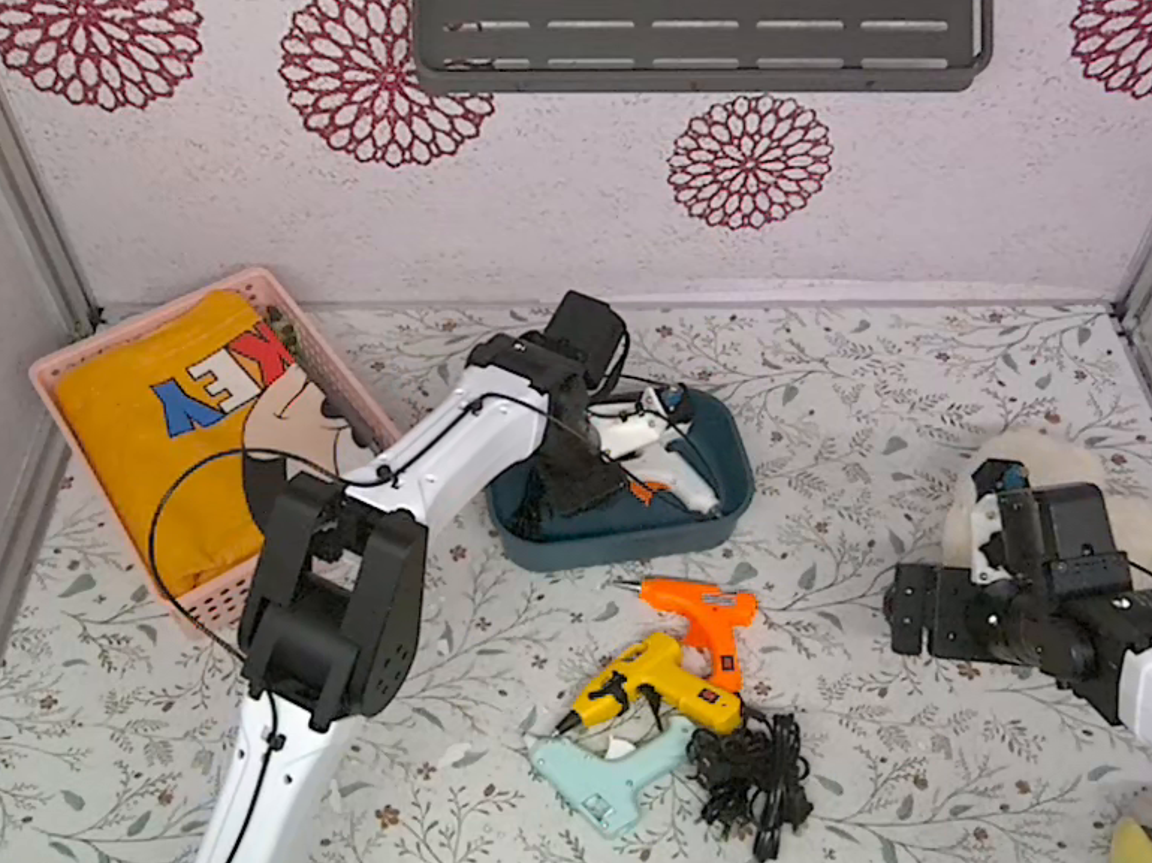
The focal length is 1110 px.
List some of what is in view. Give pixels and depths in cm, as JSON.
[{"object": "orange hot glue gun", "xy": [712, 615], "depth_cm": 97.9}, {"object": "mint green hot glue gun", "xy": [605, 788], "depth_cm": 87.8}, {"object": "black bundled power cords", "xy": [753, 778], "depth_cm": 87.4}, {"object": "yellow hot glue gun", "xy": [653, 667], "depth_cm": 94.0}]
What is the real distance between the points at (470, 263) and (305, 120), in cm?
24.1
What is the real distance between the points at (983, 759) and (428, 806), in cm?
45.5
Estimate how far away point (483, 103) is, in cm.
109.5
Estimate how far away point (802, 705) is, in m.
0.946
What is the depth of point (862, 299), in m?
1.268
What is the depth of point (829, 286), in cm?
128.0
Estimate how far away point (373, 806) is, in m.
0.890
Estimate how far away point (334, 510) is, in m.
0.665
